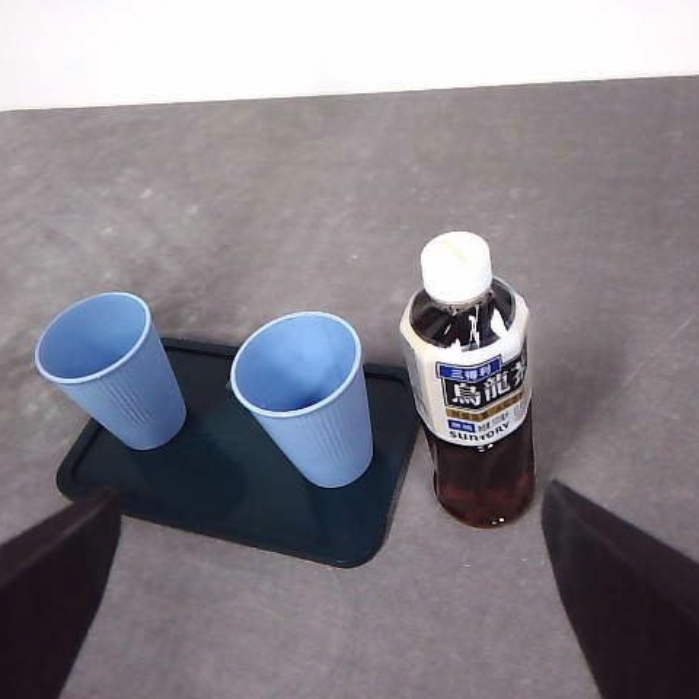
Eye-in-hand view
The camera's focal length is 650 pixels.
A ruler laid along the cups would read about 12 cm.
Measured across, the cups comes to 8 cm.
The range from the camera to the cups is 44 cm.
